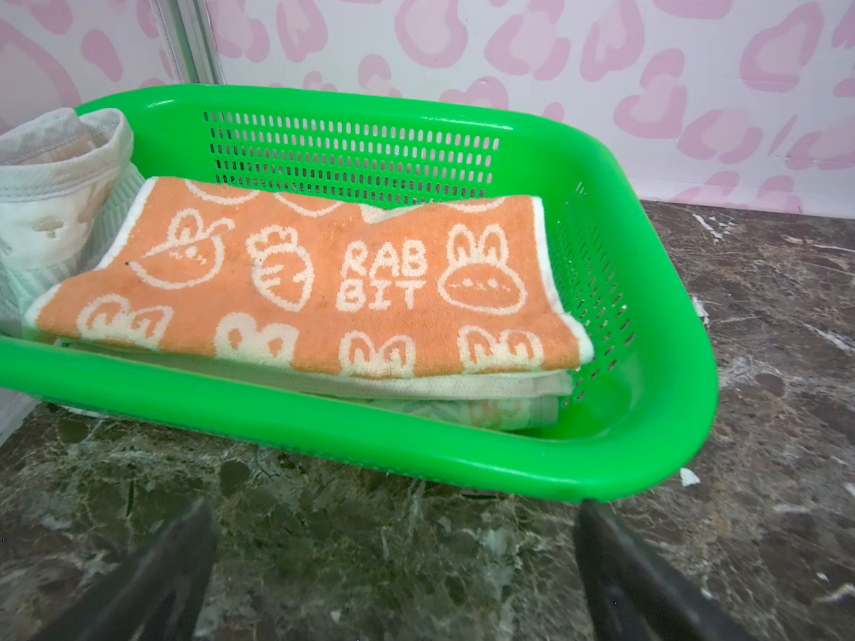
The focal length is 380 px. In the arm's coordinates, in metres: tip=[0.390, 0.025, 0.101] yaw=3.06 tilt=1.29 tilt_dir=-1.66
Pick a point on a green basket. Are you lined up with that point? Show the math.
Green basket: pixel (391, 453)
Going straight down, the gripper lands at: (382, 611)
Gap right in the picture ≈ 0.002 m
Gap up in the picture ≈ 0.016 m
Picture right, in the arm's axes = (cos(yaw), sin(yaw)) = (cos(3.06), sin(3.06)) = (-0.997, 0.082)
Picture up, in the arm's axes = (-sin(yaw), cos(yaw)) = (-0.082, -0.997)
Move = gap right · picture right + gap up · picture up = 0.002 · (-0.997, 0.082) + 0.016 · (-0.082, -0.997) = (-0.003, -0.016) m
Goal = tip + move = (0.390, 0.025) + (-0.003, -0.016) = (0.387, 0.009) m
Distance to move = √((-0.003)² + (-0.016)²) = 0.016 m
Lined up (within 0.02 m)? 0.016 < 0.02, so yes
